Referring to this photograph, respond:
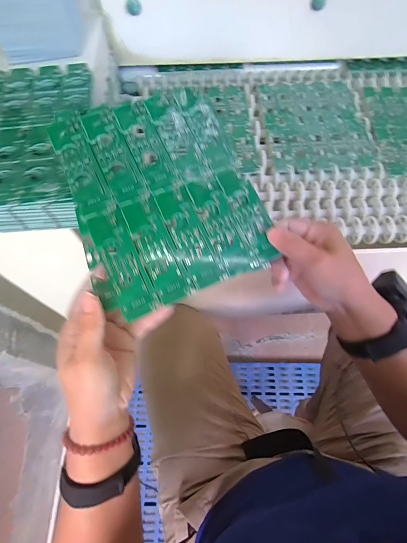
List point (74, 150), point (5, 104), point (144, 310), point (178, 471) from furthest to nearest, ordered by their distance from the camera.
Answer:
point (178, 471) > point (5, 104) > point (74, 150) > point (144, 310)

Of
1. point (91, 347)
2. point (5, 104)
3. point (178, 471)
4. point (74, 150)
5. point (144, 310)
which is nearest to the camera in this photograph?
point (91, 347)

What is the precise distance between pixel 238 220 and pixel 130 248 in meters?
0.109

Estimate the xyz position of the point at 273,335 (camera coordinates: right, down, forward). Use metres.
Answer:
(0.310, 0.283, 1.329)

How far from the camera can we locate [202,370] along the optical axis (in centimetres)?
51.0

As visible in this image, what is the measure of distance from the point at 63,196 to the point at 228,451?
16.54 inches

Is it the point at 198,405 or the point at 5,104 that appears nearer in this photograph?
the point at 5,104

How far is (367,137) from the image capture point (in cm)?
51.5

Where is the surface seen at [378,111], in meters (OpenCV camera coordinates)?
(0.316, -0.289, 0.542)

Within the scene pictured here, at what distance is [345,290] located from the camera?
0.899ft

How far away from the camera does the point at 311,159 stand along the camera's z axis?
0.489 meters

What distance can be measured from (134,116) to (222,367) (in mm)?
428

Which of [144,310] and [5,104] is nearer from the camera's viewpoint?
[144,310]

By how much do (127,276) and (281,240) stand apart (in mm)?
151

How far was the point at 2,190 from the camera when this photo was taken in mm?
293

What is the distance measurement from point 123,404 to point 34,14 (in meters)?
0.517

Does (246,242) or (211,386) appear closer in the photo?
(246,242)

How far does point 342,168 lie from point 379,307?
0.288 metres

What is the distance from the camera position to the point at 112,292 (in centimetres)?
26.7

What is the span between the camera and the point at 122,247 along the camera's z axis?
278 millimetres

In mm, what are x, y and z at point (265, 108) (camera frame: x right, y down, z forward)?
(114, -300, 552)

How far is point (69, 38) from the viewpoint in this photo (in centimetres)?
43.2

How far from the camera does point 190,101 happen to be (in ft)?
1.074
